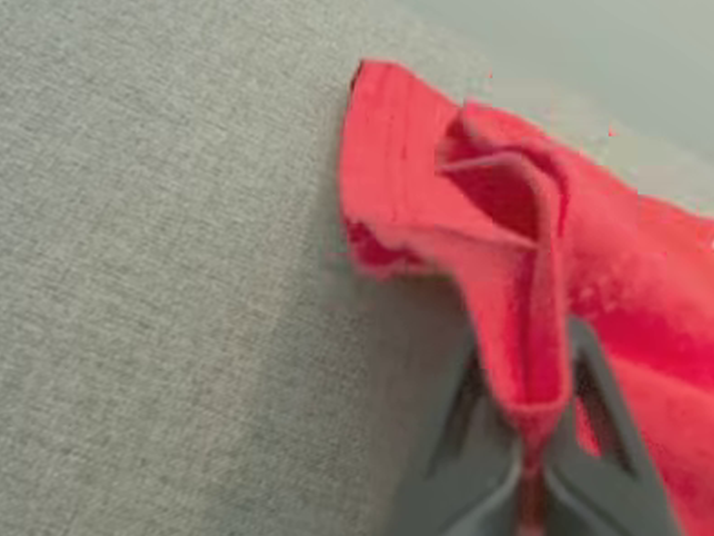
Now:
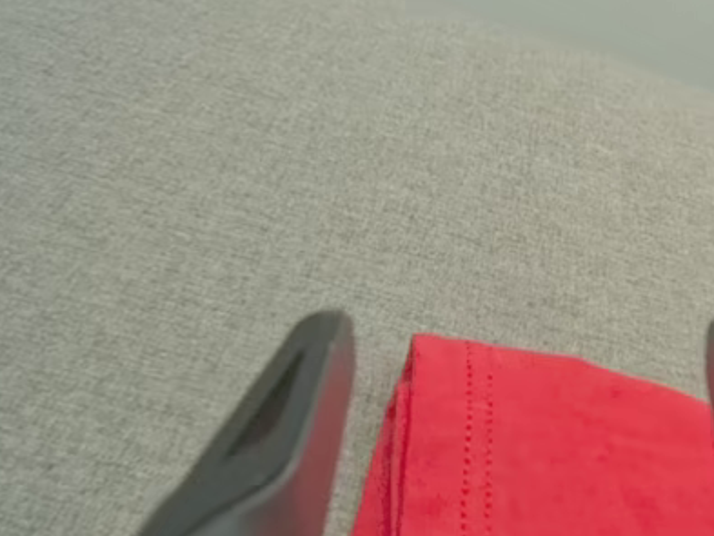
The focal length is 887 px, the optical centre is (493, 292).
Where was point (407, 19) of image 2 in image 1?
[345, 18]
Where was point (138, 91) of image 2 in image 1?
out of view
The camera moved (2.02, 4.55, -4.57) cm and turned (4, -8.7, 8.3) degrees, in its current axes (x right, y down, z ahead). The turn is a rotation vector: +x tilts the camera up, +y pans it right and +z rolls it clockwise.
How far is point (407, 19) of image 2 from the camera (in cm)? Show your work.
Same point in image 1: (345, 18)
Lens distortion: small
With the camera's turn undone = (345, 18) rotated by (-4, 8.7, -8.3) degrees = (450, 102)
Shift in y = 102 - 19 = 83 px
Pixels from centre = 102 - 292 = -190 px
Depth = (focal length * move down - pixels from centre * move ahead) / shift = (887 * 4.55 - (-190) * (-4.57)) / 83 = (4035.85 - 868.3) / 83 = 3167.55 / 83 = 38.2 cm
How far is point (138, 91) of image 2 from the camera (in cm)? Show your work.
Same point in image 1: out of view, so can't triangulate
Depth: about 27.3 cm
